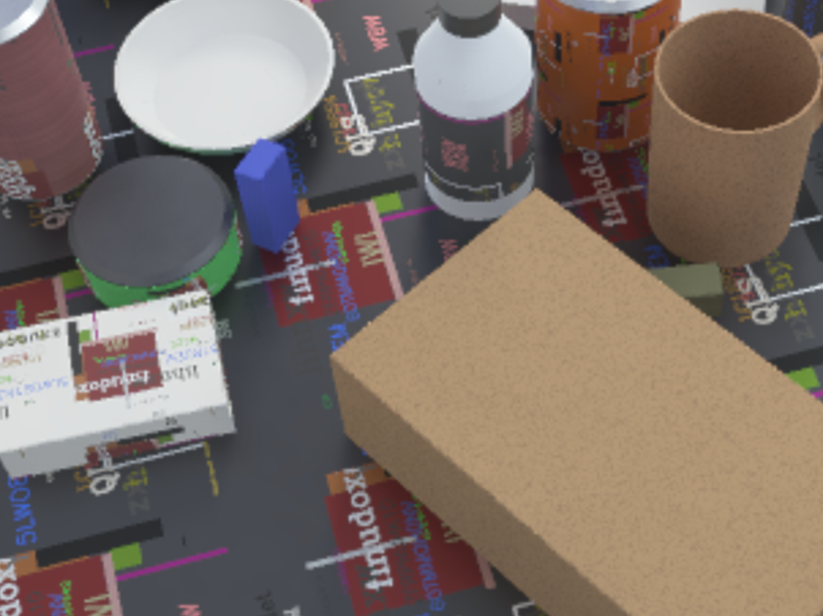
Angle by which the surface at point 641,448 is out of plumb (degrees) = 90°
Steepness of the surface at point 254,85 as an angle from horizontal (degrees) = 0°
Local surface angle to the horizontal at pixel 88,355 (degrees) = 0°
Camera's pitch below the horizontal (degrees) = 54°
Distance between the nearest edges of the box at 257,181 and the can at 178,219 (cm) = 0.5 cm
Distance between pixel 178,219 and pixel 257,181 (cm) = 5.0 cm
